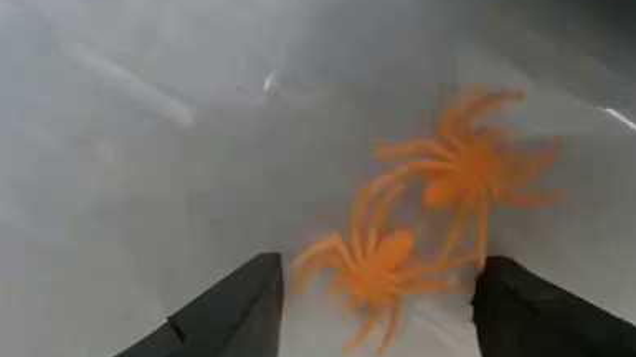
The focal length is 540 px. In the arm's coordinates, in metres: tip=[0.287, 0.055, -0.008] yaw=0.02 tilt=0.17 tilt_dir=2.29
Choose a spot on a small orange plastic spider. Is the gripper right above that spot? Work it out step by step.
Small orange plastic spider: at (380, 276)
Going straight down, the gripper lands at: (391, 283)
Error right in the image ≈ -0.002 m
Error up in the image ≈ 0.003 m
Image right, in the arm's axes = (cos(yaw), sin(yaw)) = (cos(0.02), sin(0.02)) = (1.000, 0.020)
Image up, in the arm's axes = (-sin(yaw), cos(yaw)) = (-0.020, 1.000)
Move = error right * image right + error up * image up = -0.002 * (1.000, 0.020) + 0.003 * (-0.020, 1.000) = (-0.002, 0.003) m
Target = tip + move = (0.287, 0.055) + (-0.002, 0.003) = (0.285, 0.058) m
Length of the move = sqrt((-0.002)^2 + 0.003^2) = 0.004 m
Lined up (within 0.02 m)? 0.004 < 0.02, so yes
